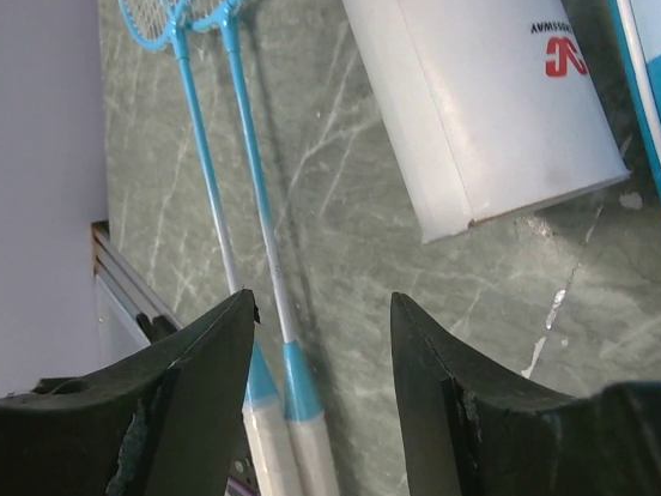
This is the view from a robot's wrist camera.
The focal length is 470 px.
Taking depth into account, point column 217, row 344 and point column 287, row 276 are 215 millimetres apart.
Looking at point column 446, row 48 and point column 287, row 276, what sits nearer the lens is point column 446, row 48.
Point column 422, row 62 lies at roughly 136 millimetres from the camera.
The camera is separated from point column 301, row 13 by 260 millimetres.
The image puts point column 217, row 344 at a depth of 104 millimetres.
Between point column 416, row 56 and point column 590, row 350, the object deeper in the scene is point column 590, row 350.
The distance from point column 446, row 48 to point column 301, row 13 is 157 millimetres.
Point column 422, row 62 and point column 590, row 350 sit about 127 millimetres from each other.
